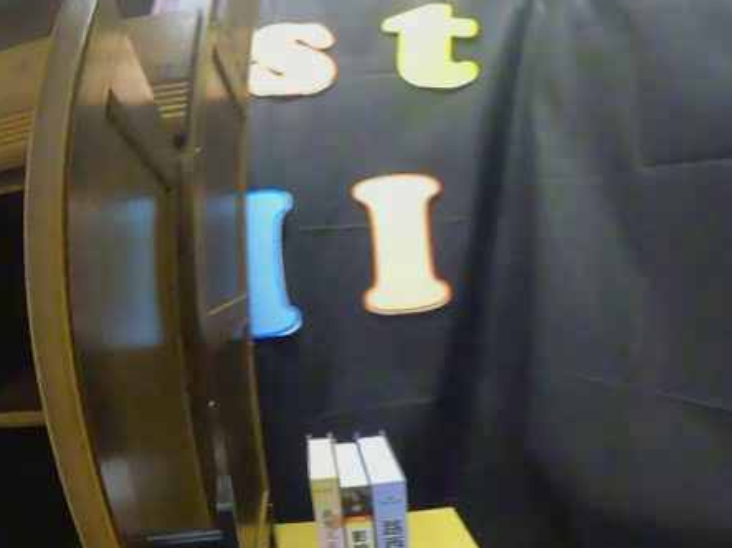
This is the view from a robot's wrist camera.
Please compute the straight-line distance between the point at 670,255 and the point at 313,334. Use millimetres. About 574 millimetres.
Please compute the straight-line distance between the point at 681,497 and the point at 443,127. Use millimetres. About 822 millimetres.
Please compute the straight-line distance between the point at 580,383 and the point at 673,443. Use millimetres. About 202 millimetres.
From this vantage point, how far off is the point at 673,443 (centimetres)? About 58.5 centimetres.
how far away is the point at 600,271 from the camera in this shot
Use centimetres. About 77.3 centimetres.
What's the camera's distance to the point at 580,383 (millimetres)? About 765 millimetres.
